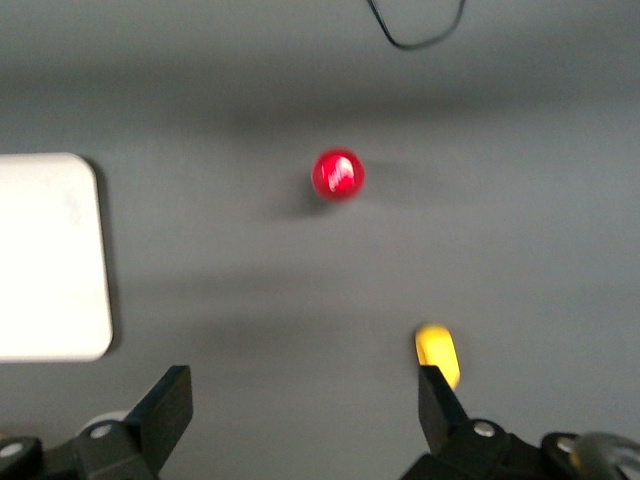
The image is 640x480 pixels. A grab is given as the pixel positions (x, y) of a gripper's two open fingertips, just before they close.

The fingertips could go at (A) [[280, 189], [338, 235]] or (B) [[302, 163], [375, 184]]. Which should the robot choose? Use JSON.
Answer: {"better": "B", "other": "misses"}

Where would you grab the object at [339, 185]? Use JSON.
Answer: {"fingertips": [[307, 154], [366, 199]]}

